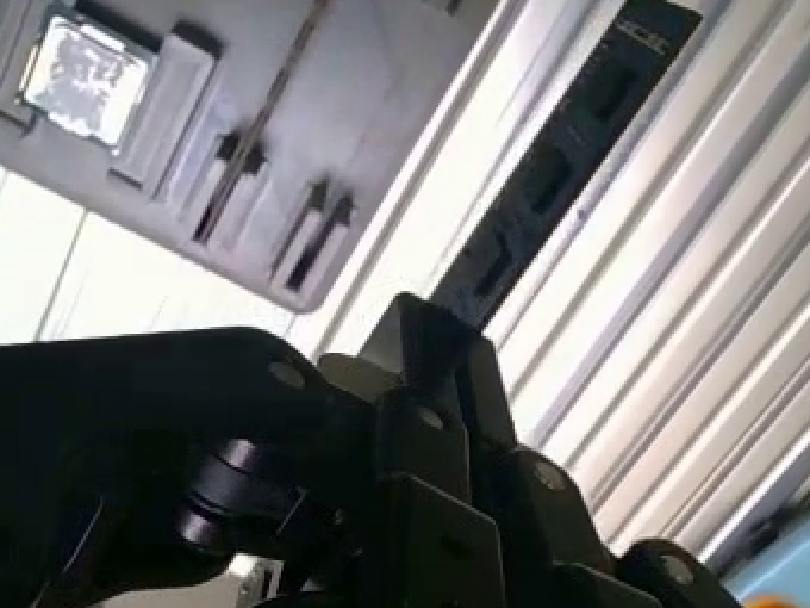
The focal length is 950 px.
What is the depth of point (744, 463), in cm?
40.5
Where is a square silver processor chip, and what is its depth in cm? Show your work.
Pixel: (84, 79)
Edge pixels: (32, 55), (135, 103)
Size in the image = sqrt((135 - 32)^2 + (103 - 55)^2) = 114 px
Actual size ≈ 3.6 cm
Distance from the camera = focal length * actual size / size in the image = 950 * 3.6 / 114 = 30.0 cm
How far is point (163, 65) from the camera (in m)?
0.307
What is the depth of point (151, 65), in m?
0.306
